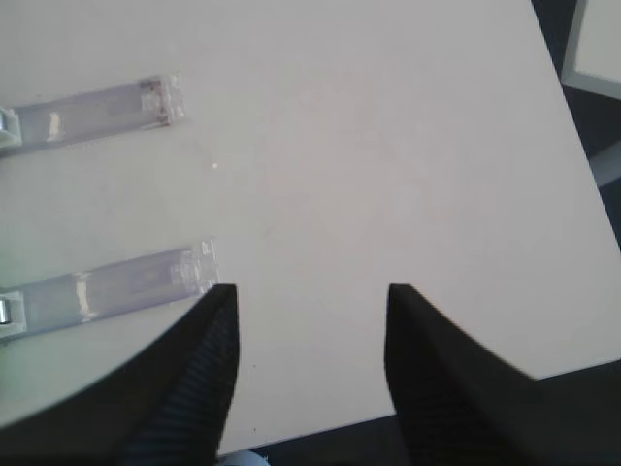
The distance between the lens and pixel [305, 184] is 0.33 m.
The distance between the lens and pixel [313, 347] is 0.31 m.
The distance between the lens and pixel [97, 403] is 0.07 m.
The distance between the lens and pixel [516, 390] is 0.07 m.
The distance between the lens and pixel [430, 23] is 0.36 m.
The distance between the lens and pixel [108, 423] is 0.06 m.
